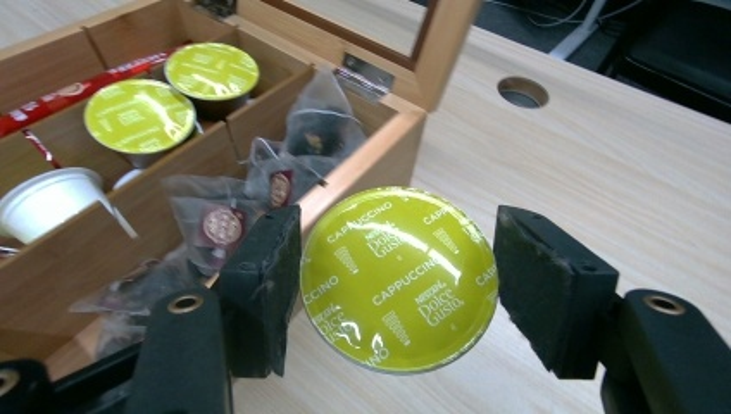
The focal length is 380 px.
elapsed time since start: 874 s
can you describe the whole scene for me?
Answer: a black gripper is holding a round green nescafé dolce gusto cappuccino capsule above a light wood-look table. behind it is an open wooden box with compartments holding two more green-topped capsules, a red stick packet, a white item and some see-through pyramid bags. there's a round hole in the tabletop and some dark stuff past the edge of the table.
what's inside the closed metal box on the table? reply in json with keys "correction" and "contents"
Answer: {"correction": "the box is wooden and open, not closed metal", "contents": ["green-topped capsules", "red stick packet", "see-through pyramid bags", "white item"]}
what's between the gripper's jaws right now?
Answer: a green cappuccino capsule
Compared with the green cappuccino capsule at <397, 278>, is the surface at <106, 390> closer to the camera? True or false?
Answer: true
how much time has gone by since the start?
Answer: 874 seconds have gone by since the start.
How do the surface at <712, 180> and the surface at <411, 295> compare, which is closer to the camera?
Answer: That's the surface at <411, 295>.
